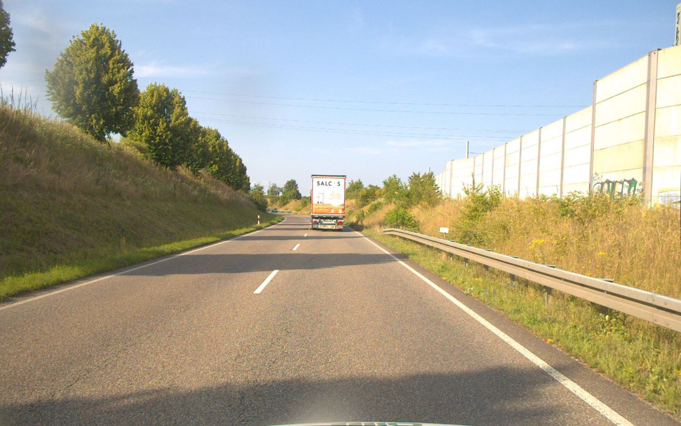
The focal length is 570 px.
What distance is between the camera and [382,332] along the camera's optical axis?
7310mm

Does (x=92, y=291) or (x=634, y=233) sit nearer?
(x=92, y=291)

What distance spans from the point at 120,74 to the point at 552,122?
28.7m

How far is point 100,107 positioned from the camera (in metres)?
37.3

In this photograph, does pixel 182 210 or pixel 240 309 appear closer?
pixel 240 309

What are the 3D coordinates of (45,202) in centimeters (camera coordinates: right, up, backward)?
(-1081, 26, -2057)

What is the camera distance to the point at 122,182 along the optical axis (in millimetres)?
30688

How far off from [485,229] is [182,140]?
36.5m

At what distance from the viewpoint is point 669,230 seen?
40.4 ft

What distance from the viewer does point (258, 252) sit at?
808 inches

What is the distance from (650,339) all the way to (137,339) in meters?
5.92

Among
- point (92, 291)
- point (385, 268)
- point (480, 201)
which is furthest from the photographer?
point (480, 201)

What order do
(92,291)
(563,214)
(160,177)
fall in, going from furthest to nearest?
1. (160,177)
2. (563,214)
3. (92,291)

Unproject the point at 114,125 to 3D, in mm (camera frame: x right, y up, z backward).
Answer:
(-16267, 5608, -40204)

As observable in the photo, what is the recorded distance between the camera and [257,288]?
11.2 meters

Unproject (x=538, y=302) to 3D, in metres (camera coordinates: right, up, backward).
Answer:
(3.13, -1.44, -9.29)

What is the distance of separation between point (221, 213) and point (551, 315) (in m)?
46.8

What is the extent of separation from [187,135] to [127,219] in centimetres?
2879

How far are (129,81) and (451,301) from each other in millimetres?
34843

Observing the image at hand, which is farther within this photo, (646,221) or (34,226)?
(34,226)

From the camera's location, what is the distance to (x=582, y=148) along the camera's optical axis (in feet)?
107

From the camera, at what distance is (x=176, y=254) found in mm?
19196

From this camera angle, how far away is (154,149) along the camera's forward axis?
52077mm
